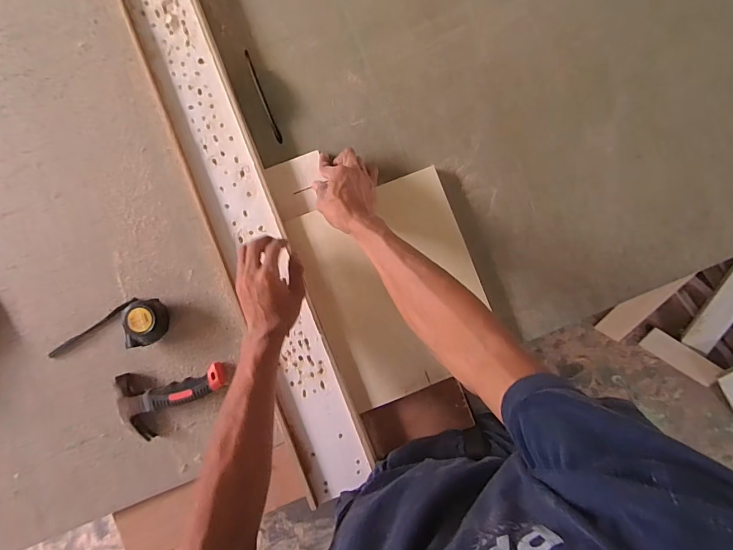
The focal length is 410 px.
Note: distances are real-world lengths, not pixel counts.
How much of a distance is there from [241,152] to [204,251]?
162 mm

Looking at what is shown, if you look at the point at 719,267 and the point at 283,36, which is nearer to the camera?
the point at 283,36

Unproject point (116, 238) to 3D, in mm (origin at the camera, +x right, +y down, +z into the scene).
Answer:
(-383, -57, 635)

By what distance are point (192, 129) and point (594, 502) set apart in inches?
25.97

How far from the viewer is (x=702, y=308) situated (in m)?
1.320

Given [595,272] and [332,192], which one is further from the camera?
[595,272]

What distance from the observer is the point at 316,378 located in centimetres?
62.1

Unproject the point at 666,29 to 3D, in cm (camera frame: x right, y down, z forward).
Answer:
(47.7, -39.0, 62.2)

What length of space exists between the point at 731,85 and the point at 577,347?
0.945 m

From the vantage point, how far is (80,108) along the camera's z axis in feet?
2.078

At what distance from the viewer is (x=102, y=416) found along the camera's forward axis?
62.3cm

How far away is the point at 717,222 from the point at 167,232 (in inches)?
34.22

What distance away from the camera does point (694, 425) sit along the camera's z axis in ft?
4.516

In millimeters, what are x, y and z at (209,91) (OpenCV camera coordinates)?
(-239, -282, 624)

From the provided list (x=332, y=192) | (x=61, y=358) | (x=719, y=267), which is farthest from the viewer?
(x=719, y=267)

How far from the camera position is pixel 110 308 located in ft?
2.073

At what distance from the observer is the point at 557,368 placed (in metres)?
1.380

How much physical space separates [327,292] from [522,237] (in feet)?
1.052

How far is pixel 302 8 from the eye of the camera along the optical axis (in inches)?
24.91

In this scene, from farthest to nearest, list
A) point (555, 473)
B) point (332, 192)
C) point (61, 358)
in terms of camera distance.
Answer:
point (61, 358) → point (332, 192) → point (555, 473)

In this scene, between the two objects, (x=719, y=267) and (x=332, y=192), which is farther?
(x=719, y=267)

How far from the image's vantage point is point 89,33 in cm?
64.1

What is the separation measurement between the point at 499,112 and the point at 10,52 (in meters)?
0.767
